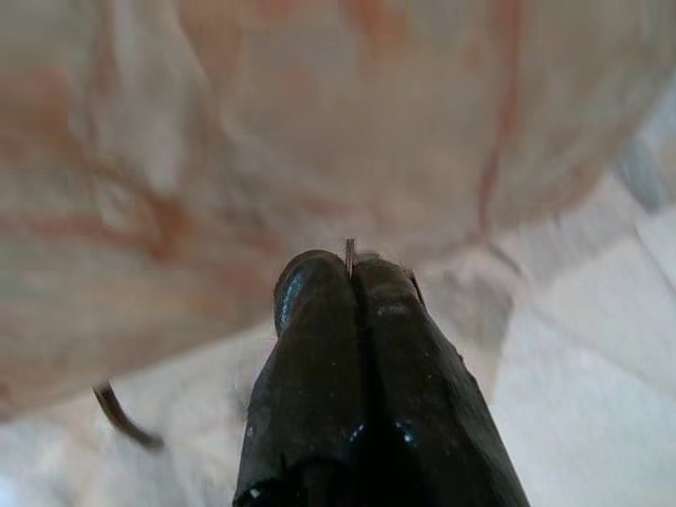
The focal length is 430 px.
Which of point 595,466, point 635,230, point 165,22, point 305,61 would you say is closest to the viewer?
point 165,22

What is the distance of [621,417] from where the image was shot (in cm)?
62.1

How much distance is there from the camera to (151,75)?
17.6cm

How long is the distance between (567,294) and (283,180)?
60.6 centimetres

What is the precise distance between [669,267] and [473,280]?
306mm

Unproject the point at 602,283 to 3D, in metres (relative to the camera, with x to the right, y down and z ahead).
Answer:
(0.435, 0.054, 0.688)

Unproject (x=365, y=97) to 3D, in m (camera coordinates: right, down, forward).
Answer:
(0.016, -0.081, 0.224)

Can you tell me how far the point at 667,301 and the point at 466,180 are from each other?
21.65 inches

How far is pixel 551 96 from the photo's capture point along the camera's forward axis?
276mm

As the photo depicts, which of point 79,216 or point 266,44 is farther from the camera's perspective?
point 79,216

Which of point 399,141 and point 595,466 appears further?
point 595,466

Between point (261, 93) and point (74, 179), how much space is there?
101 mm

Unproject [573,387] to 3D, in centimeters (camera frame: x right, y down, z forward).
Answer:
(36.1, 20.7, 64.3)

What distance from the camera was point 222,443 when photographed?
694 millimetres

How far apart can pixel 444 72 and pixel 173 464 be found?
732mm

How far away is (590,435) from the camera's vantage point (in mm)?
619

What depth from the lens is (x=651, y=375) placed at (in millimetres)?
631

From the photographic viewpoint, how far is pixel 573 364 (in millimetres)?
653

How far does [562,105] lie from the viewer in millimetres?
288

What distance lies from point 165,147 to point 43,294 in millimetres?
151

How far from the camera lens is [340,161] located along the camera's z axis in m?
0.262

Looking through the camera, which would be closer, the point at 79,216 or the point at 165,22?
the point at 165,22

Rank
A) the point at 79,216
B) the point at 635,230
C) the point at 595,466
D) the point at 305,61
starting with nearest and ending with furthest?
the point at 305,61 < the point at 79,216 < the point at 595,466 < the point at 635,230
